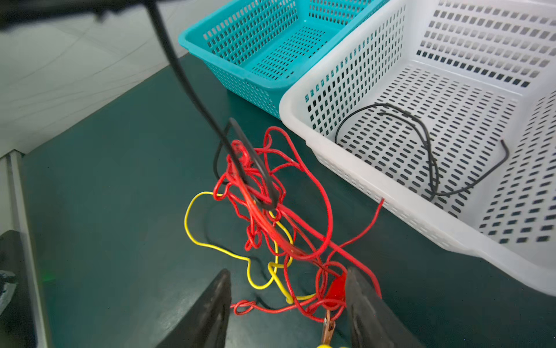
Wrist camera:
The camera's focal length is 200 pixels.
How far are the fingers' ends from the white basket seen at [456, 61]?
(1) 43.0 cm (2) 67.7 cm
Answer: 1
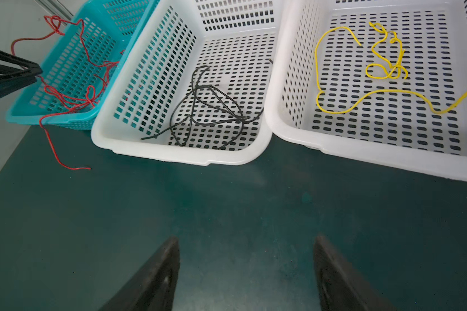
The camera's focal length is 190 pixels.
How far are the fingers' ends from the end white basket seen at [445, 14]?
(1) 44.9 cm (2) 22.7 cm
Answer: 1
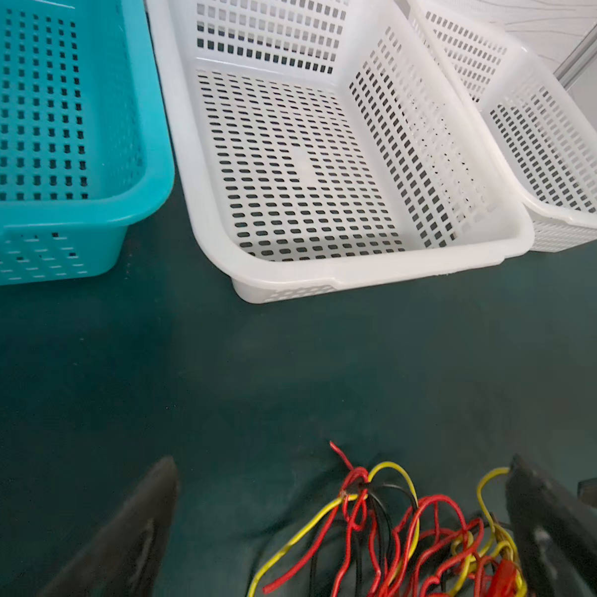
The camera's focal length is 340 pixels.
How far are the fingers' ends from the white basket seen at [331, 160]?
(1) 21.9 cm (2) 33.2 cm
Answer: 2
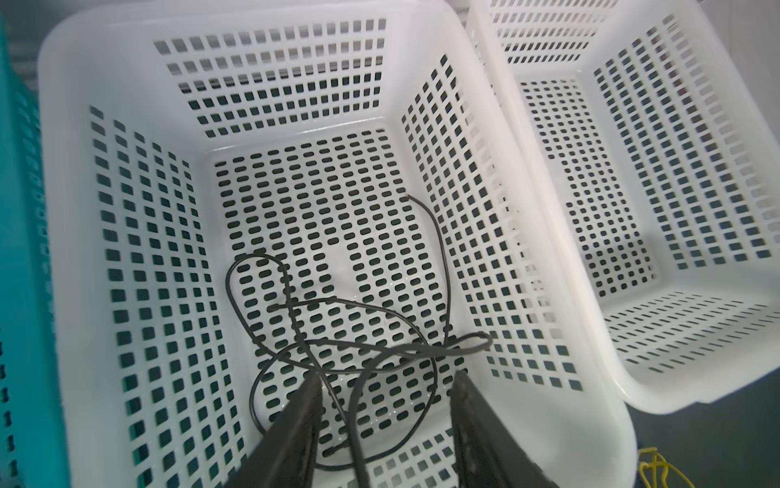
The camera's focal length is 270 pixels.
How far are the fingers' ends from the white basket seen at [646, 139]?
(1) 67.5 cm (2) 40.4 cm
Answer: 2
